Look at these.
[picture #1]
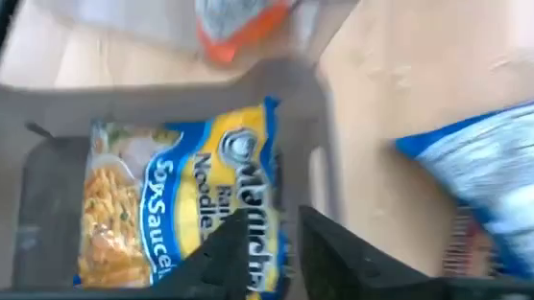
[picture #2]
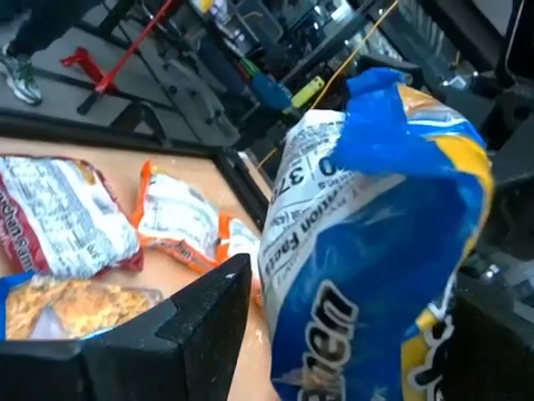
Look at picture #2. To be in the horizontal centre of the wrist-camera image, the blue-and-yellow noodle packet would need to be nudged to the left.
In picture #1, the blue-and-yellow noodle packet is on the left.
